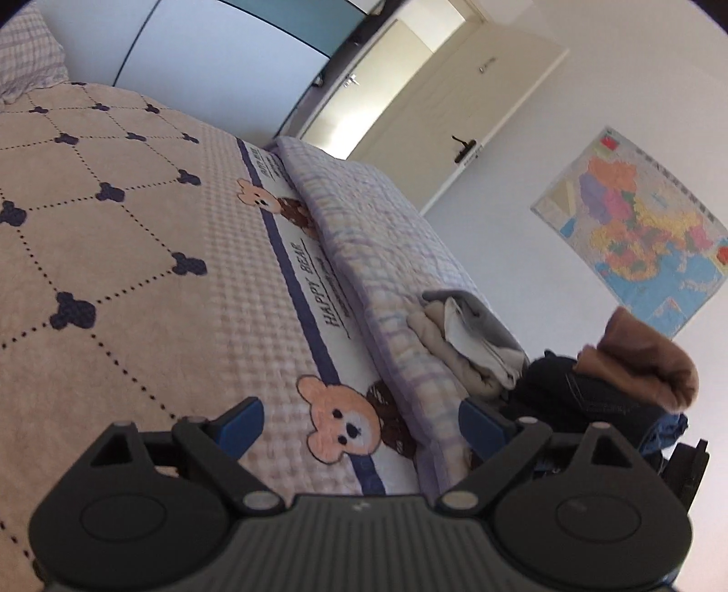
Operator: Please determine how far apart the brown garment near column 646, row 364 and the wall map near column 637, row 228 are. Measure in metres.
Robot: 1.391 metres.
Operator: Nearer to camera: the wall map near column 637, row 228, or the brown garment near column 646, row 364?
Robot: The brown garment.
Operator: Nearer to camera: the bear-print bedspread near column 137, row 255, or point column 323, row 48?
Robot: The bear-print bedspread near column 137, row 255.
Operator: Range to point column 403, row 120? Measure in metres.
Robot: 2.138 metres.
